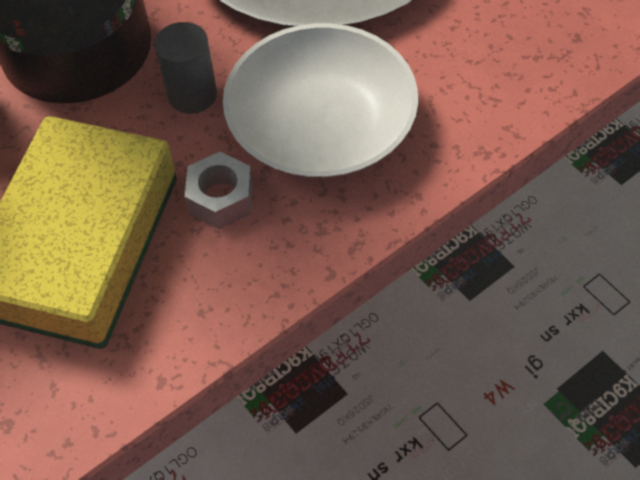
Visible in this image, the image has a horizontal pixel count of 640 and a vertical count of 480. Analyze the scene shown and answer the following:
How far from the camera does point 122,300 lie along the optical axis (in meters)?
0.48

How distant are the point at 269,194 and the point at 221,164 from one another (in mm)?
30

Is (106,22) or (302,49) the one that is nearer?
(106,22)

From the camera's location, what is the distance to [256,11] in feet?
1.85

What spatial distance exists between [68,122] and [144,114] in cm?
5.4

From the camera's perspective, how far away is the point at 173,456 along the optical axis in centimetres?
114.0

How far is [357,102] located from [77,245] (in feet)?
0.57

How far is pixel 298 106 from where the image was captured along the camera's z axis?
1.777ft

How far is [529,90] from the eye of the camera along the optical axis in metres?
0.55

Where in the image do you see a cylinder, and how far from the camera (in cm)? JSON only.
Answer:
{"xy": [186, 67], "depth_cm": 51.4}

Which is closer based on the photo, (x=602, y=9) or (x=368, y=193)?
(x=368, y=193)

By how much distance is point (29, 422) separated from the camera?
17.94 inches

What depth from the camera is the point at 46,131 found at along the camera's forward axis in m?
0.50

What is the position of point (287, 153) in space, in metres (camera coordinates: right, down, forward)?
(-0.017, -0.046, 0.524)

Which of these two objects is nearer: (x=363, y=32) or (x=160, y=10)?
(x=363, y=32)

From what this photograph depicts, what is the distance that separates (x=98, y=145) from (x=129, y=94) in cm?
6.8

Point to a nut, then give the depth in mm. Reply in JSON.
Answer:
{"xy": [212, 176], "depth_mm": 514}

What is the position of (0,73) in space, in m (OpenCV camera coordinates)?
(-0.183, -0.095, 0.565)

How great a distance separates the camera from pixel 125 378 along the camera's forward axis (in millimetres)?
466
